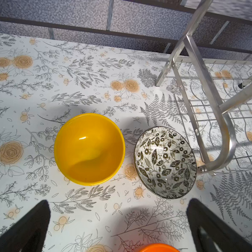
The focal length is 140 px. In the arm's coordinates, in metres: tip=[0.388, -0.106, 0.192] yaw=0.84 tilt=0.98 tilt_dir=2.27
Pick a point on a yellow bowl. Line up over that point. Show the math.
Yellow bowl: pixel (89, 148)
Spot straight below the gripper: (95, 206)
Gap right in the image ≈ -0.021 m
Gap up in the image ≈ 0.090 m
Image right, in the arm's axes = (cos(yaw), sin(yaw)) = (cos(0.84), sin(0.84)) = (0.667, 0.745)
Image up, in the arm's axes = (-sin(yaw), cos(yaw)) = (-0.745, 0.667)
Move = gap right * image right + gap up * image up = -0.021 * (0.667, 0.745) + 0.090 * (-0.745, 0.667) = (-0.081, 0.044) m
Target = tip + move = (0.388, -0.106) + (-0.081, 0.044) = (0.307, -0.062) m
Distance to move = sqrt((-0.081)^2 + 0.044^2) = 0.092 m
Already lined up (within 0.02 m)? 0.092 >= 0.02, so no
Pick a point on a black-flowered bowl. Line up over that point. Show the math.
Black-flowered bowl: pixel (165, 162)
Spot straight below the gripper: (95, 206)
Gap right in the image ≈ 0.137 m
Gap up in the image ≈ 0.075 m
Image right, in the arm's axes = (cos(yaw), sin(yaw)) = (cos(0.84), sin(0.84)) = (0.667, 0.745)
Image up, in the arm's axes = (-sin(yaw), cos(yaw)) = (-0.745, 0.667)
Move = gap right * image right + gap up * image up = 0.137 * (0.667, 0.745) + 0.075 * (-0.745, 0.667) = (0.036, 0.152) m
Target = tip + move = (0.388, -0.106) + (0.036, 0.152) = (0.424, 0.046) m
Distance to move = sqrt(0.036^2 + 0.152^2) = 0.156 m
Already lined up (within 0.02 m)? 0.156 >= 0.02, so no
